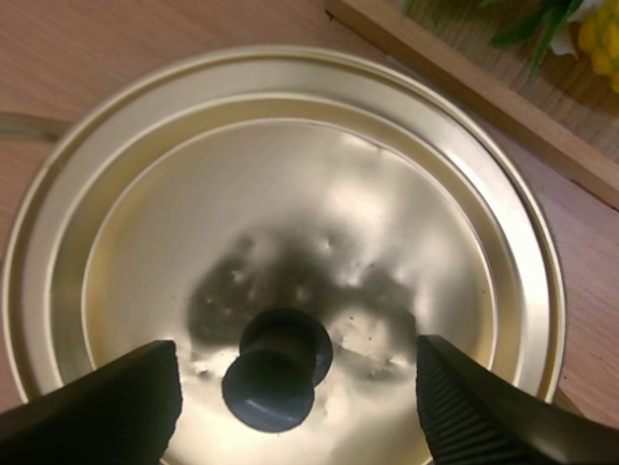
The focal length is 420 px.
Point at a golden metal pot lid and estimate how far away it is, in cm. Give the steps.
Pixel: (248, 182)
Endpoints: (3, 282), (560, 282)
Apparent span = 560 - 3 = 557 px
Physical span ≈ 16.2 cm
Depth = focal length · physical span / apparent span = 420 · 16.2 / 557 = 12.2 cm
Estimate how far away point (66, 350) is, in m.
0.130
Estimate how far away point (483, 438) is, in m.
0.074
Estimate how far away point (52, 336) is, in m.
0.127
